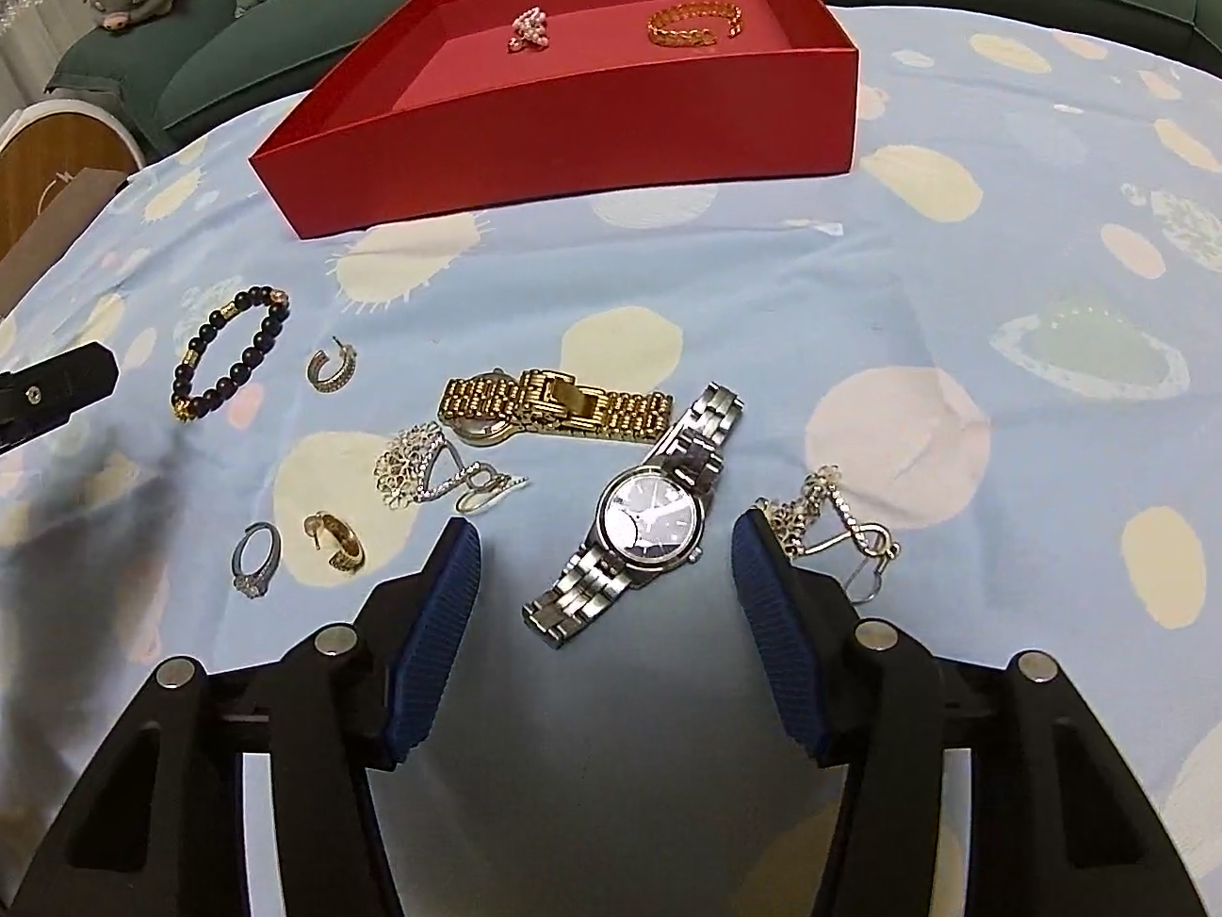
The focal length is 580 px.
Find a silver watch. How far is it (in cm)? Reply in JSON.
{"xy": [650, 513], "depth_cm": 12.6}
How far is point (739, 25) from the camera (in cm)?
28.3
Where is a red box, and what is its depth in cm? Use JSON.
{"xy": [431, 117], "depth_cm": 18.5}
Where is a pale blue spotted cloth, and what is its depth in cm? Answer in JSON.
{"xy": [1064, 330], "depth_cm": 13.1}
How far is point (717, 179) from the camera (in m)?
0.20
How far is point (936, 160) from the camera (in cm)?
18.5
